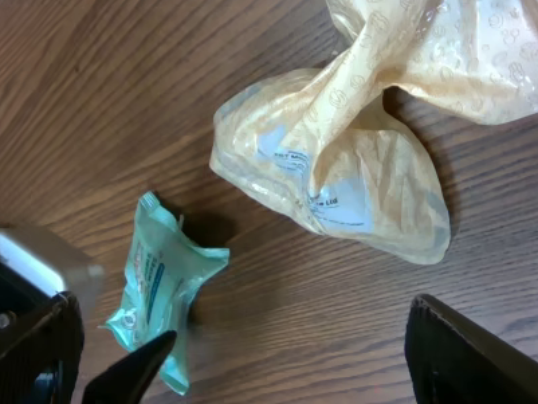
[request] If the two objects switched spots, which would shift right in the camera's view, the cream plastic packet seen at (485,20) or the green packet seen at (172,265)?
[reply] the green packet
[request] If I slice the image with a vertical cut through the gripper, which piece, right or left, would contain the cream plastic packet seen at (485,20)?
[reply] right
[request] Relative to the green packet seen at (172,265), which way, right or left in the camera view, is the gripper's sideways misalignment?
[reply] right
